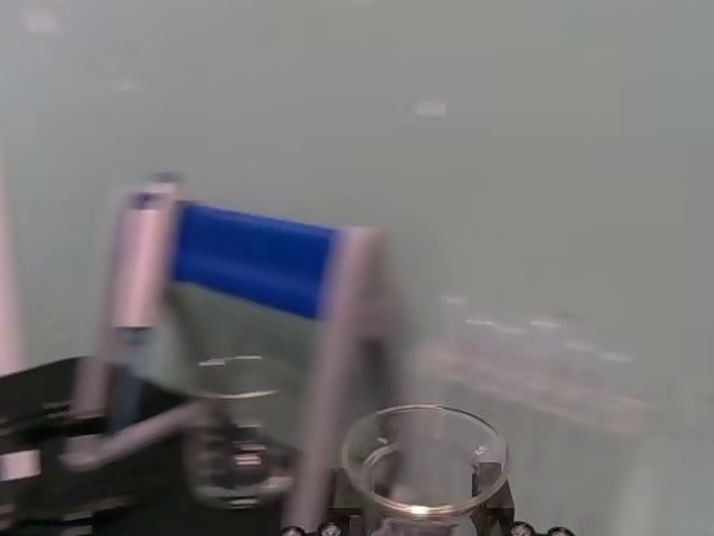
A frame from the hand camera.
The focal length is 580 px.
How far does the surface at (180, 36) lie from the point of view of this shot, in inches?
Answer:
24.7
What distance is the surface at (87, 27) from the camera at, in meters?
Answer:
0.730
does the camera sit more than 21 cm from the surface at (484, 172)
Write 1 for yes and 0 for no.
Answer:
1
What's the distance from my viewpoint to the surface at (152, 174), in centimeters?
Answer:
70.2
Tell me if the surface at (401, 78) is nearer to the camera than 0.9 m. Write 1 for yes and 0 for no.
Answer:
1
